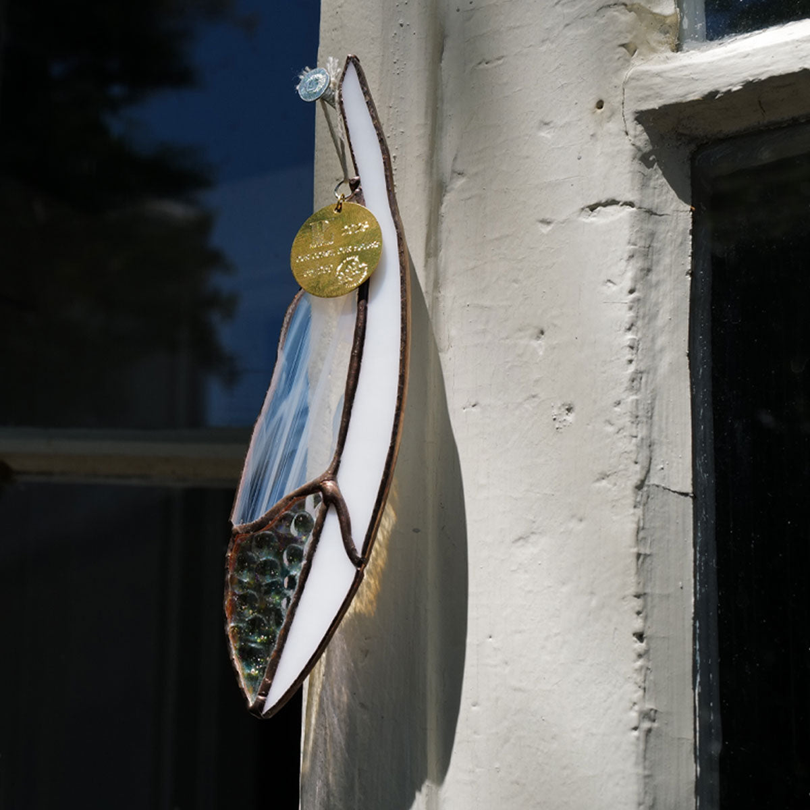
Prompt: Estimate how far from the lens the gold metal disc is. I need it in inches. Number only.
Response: 15.1

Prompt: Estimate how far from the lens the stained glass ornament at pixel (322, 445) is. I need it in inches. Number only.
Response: 15.0

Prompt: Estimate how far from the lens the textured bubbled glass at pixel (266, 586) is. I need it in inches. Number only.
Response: 14.9

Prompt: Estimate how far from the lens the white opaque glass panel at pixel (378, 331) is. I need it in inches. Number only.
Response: 14.8

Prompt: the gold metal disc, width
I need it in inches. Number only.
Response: 1.0

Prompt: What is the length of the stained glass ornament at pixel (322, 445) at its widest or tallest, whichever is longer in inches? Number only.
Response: 6.6

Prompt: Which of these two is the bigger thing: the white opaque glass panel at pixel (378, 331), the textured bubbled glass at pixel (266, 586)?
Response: white opaque glass panel

